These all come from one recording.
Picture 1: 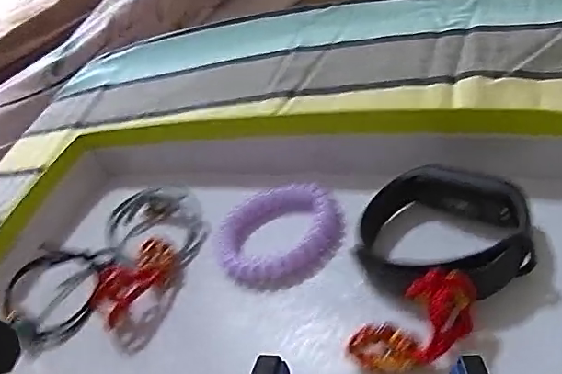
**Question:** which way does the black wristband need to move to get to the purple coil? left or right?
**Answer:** Left.

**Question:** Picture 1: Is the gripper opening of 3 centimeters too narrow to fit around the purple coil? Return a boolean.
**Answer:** True

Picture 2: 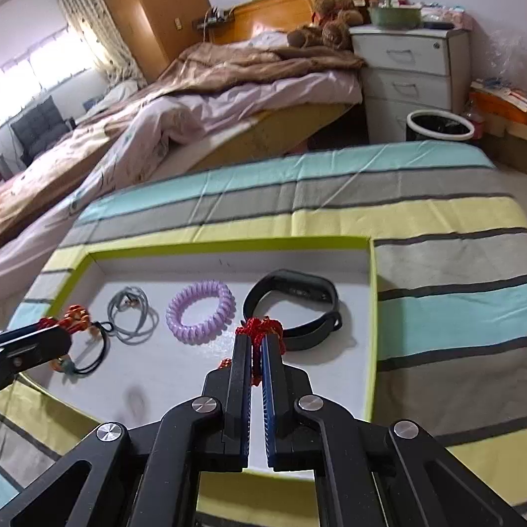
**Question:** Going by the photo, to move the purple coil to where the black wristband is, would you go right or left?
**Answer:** Right.

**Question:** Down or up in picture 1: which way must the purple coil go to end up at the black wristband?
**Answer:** Up.

